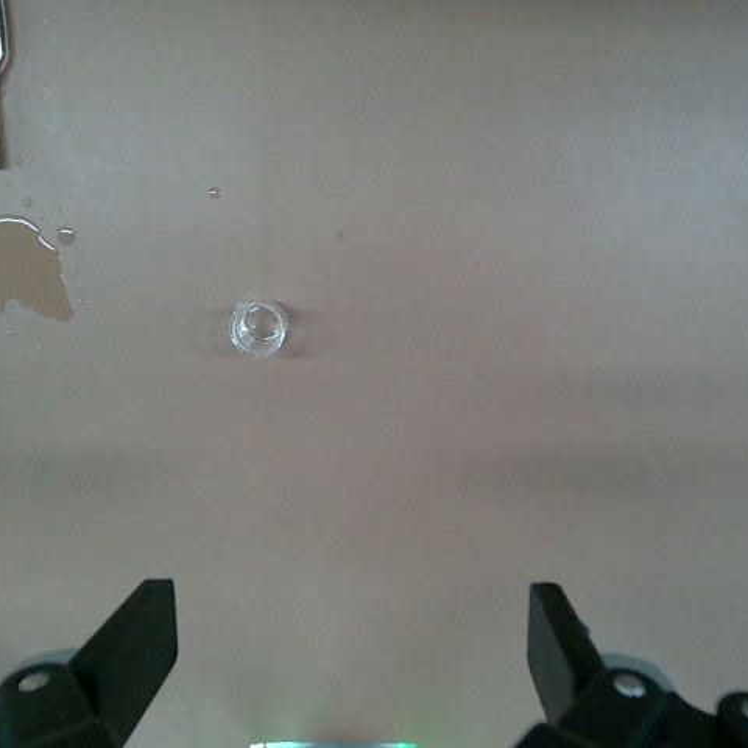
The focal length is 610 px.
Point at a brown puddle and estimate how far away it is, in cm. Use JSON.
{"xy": [3, 256], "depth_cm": 57.1}
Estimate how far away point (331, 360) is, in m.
0.606
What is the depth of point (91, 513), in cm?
63.2
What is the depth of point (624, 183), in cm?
57.8
